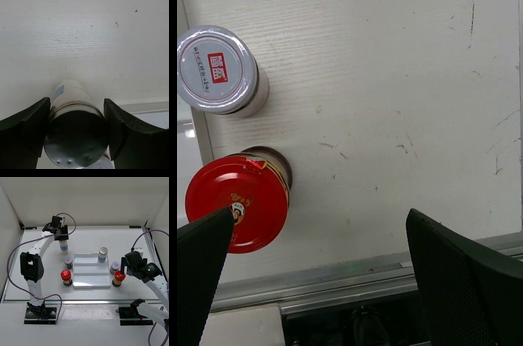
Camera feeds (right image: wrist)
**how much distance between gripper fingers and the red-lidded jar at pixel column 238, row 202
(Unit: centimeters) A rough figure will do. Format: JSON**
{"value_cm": 6}

